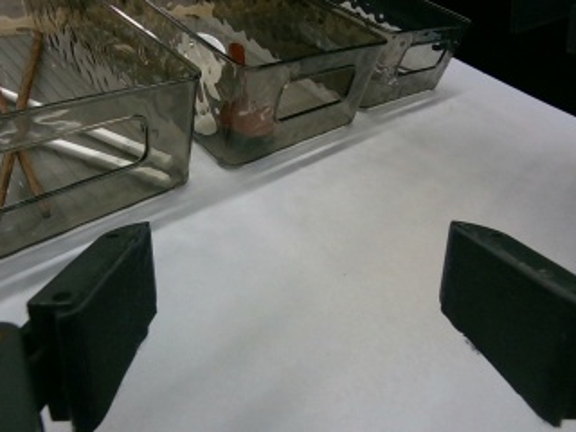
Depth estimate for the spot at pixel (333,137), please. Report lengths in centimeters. Maybe 33.9 cm.
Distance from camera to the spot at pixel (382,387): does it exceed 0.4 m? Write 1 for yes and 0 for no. 0
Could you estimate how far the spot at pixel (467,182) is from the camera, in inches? It's 13.3 in away.
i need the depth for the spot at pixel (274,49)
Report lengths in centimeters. Close to 41.2 cm.
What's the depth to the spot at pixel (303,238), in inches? The spot at pixel (303,238) sits about 9.6 in away.
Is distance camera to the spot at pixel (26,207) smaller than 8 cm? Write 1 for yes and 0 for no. 0
